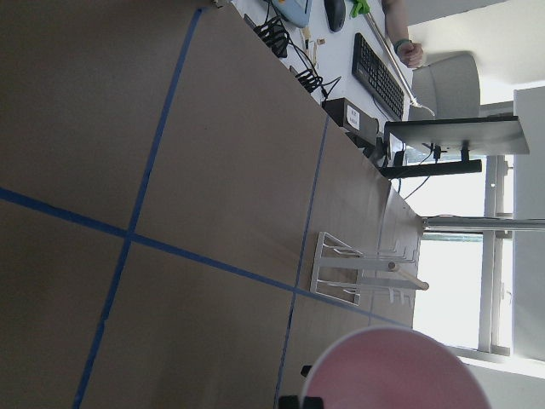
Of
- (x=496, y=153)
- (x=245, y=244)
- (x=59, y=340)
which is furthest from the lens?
(x=496, y=153)

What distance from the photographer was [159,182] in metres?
0.519

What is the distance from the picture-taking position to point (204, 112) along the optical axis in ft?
1.917

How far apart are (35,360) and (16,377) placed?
0.021 metres

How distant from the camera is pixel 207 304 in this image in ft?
1.925

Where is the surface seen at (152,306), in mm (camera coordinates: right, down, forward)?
(-155, 127, 508)

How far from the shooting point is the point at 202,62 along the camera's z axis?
1.902 feet

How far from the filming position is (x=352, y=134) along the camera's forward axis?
109.7 cm

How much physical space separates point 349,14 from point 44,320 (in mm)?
1186

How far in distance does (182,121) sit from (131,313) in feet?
0.857

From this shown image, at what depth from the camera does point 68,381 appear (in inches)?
16.54

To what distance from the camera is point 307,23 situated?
96.7 cm

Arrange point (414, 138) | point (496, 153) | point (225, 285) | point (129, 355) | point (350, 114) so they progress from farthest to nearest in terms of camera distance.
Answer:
1. point (496, 153)
2. point (414, 138)
3. point (350, 114)
4. point (225, 285)
5. point (129, 355)

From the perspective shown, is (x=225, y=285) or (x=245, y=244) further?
(x=245, y=244)

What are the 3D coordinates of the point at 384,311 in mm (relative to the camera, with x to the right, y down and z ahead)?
(331, 310, 1177)

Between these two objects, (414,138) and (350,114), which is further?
(414,138)

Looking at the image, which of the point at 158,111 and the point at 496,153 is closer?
the point at 158,111

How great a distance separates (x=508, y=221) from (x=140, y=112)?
127.1 cm

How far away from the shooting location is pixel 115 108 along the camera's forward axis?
0.467 metres

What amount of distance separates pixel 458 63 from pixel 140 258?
8.213ft

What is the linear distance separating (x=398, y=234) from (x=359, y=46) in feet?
2.003

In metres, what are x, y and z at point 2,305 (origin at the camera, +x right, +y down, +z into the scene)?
(-0.255, 0.093, 0.372)

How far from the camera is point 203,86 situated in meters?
0.581
